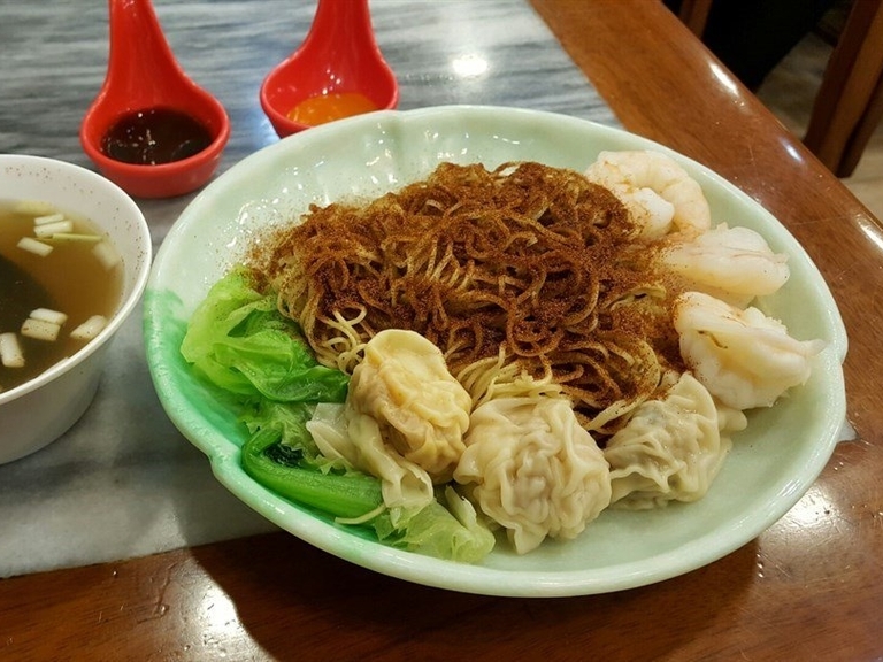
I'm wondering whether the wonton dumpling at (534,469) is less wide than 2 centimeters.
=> No.
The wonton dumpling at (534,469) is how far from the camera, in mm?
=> The distance from the camera to the wonton dumpling at (534,469) is 288 millimeters.
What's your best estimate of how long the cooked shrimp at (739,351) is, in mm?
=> Lengthwise, the cooked shrimp at (739,351) comes in at around 48 millimeters.
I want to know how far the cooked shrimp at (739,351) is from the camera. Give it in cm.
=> In camera coordinates, the cooked shrimp at (739,351) has a depth of 30.4 centimeters.
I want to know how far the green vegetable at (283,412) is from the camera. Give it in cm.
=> The distance from the camera to the green vegetable at (283,412) is 30.9 centimeters.
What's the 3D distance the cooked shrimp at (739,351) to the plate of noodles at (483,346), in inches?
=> The straight-line distance between the cooked shrimp at (739,351) and the plate of noodles at (483,346) is 3.3 inches.
